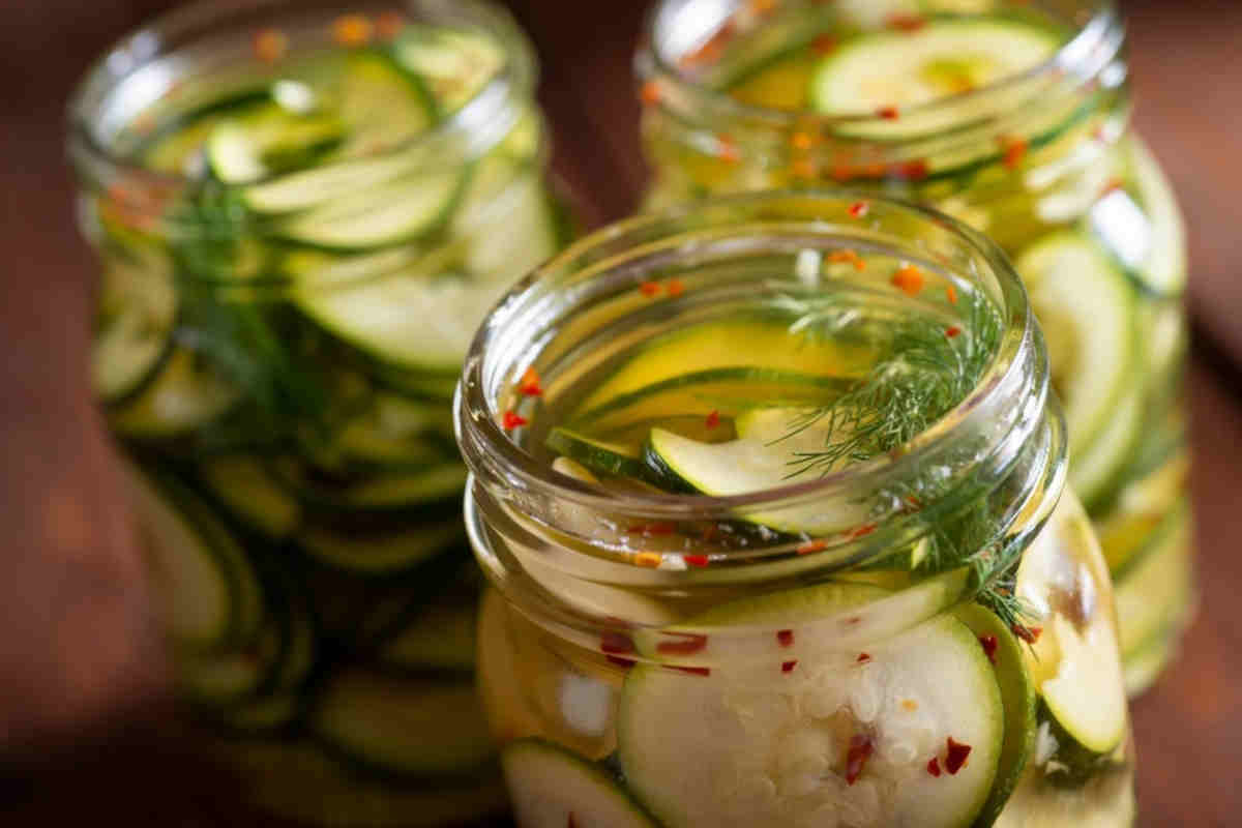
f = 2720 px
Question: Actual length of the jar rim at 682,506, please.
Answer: Probably 3.0 inches.

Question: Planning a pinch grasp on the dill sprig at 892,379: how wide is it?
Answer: Maybe 0.8 inches.

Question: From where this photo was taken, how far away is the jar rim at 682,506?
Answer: Close to 13.0 inches.

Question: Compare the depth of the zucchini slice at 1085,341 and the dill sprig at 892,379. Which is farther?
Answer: The zucchini slice sits farther back.

